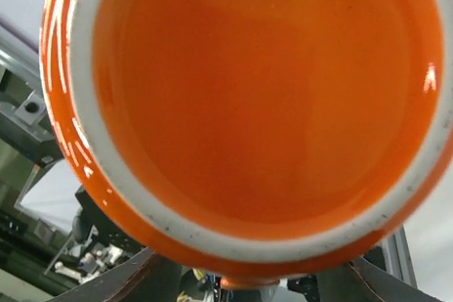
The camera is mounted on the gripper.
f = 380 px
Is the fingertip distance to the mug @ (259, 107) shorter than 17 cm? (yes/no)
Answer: yes
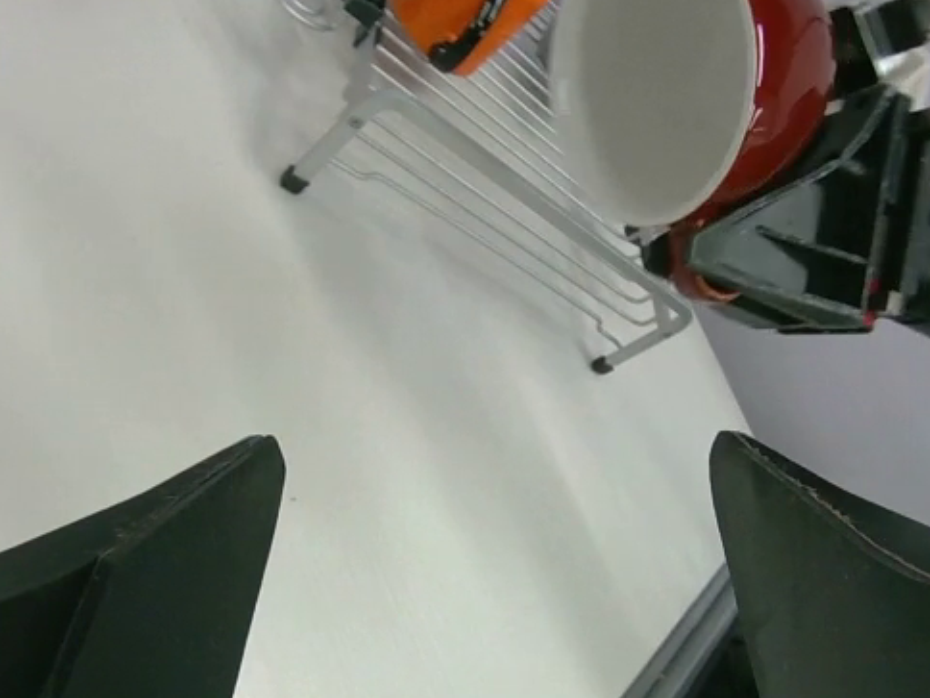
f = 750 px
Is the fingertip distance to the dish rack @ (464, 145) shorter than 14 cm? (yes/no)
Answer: no
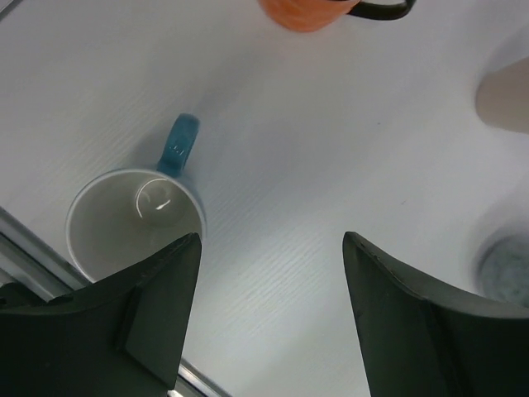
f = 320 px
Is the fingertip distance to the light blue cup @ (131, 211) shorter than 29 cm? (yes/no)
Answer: yes
